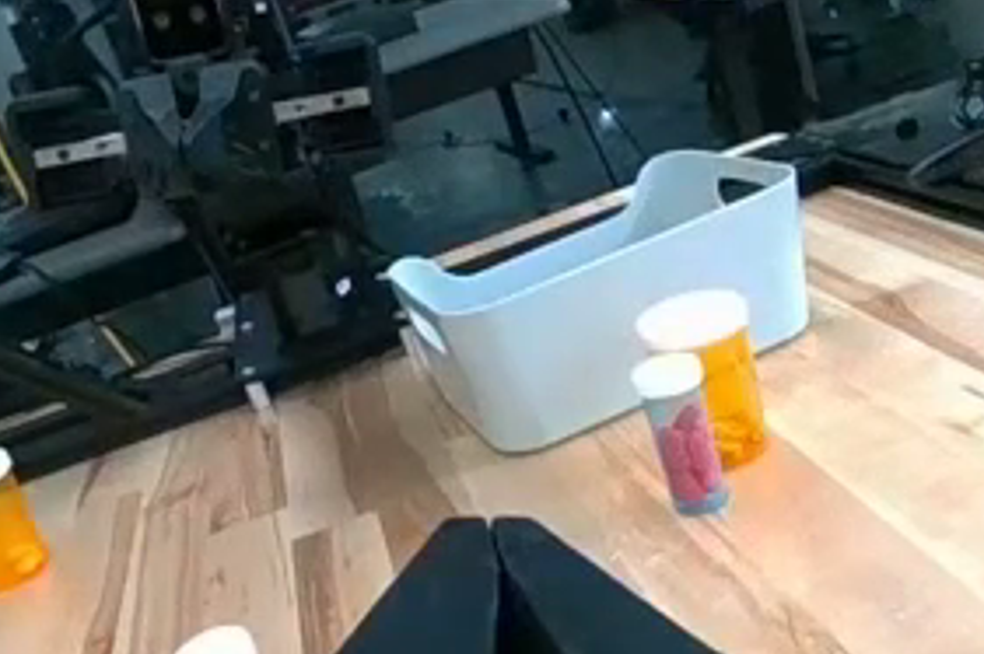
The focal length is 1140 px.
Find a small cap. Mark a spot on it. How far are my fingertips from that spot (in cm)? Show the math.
Where the fingertips would meet: at (505, 563), depth: about 10.9 cm
Small cap: at (702, 316), depth: about 48.1 cm
Forward = object depth - fingertip depth = 48.1 - 10.9 = 37.2 cm
Right of the fingertips: about 11.9 cm
Down from the fingertips: about -4.1 cm
Total distance = sqrt(forward^2 + right^2 + down^2) = sqrt(37.2^2 + 11.9^2 + (-4.1)^2) = 39.3 cm
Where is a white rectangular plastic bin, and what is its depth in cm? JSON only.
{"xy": [523, 344], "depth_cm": 52.2}
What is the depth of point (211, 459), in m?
0.67
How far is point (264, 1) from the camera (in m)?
0.59
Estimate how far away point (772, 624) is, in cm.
37.5
